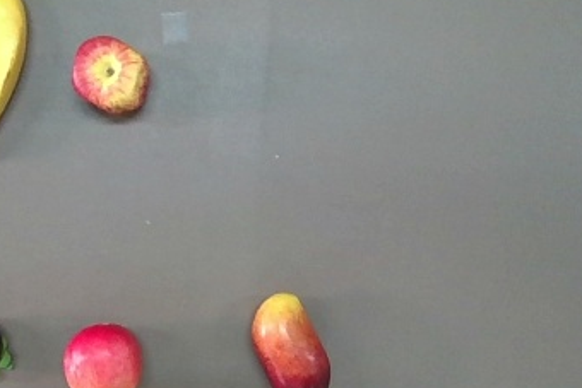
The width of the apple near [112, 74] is 70 millimeters.
